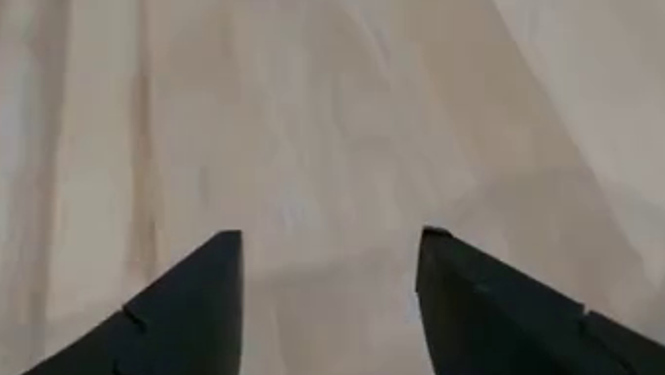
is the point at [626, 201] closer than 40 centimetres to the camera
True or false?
true
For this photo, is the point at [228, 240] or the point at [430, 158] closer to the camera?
the point at [228, 240]
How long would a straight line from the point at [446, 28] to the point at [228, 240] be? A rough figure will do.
about 25 centimetres
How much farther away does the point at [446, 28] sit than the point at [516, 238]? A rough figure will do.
about 7 centimetres
